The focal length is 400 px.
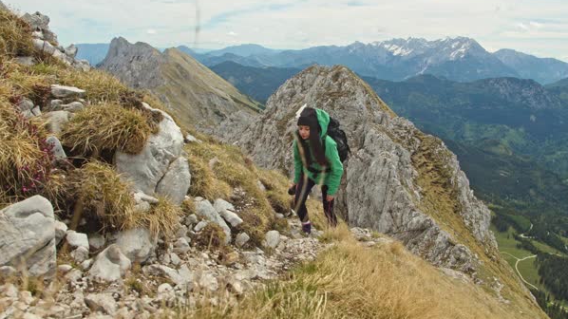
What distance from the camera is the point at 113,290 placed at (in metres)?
6.19

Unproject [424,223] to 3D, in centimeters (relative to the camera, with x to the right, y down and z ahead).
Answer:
(2014, 922, 5712)

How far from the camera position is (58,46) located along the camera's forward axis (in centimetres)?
1885

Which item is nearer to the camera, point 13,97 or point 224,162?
point 13,97

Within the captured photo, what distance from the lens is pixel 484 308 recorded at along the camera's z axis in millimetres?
18043

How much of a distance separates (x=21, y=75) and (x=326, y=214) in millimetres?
9224

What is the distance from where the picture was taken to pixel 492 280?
41.8 meters

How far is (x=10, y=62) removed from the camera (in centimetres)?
1029

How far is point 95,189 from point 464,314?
10.3 metres

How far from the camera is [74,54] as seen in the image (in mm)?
20207

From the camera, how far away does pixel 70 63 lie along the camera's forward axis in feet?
55.3

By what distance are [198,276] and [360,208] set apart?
2711 inches

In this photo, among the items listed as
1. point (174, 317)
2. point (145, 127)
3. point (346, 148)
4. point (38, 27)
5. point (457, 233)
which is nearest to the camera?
point (174, 317)

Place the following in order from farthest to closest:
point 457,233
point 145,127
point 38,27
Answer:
point 457,233, point 38,27, point 145,127

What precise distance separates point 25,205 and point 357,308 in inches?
216

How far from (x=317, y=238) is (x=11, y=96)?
8576 mm

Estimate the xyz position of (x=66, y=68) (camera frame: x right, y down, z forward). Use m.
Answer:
(-7.58, -3.17, 13.97)

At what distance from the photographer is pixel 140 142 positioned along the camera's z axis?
9.26m

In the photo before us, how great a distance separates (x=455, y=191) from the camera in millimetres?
71414

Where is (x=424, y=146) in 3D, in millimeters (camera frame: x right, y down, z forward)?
(27600, -2518, 78231)

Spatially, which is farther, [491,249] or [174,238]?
[491,249]

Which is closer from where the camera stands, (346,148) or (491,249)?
(346,148)

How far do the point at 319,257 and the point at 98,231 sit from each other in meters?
4.51
